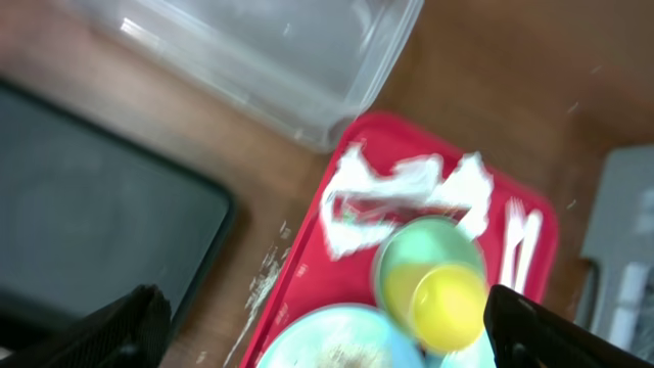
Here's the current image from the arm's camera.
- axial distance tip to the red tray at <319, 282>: 193 mm
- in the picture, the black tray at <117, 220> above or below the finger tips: Above
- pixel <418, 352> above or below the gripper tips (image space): Below
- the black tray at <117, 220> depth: 303 mm
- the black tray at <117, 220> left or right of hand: Left
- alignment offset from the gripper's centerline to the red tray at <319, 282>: Left: 9 mm / down: 169 mm
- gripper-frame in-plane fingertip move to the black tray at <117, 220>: Left: 194 mm / down: 91 mm
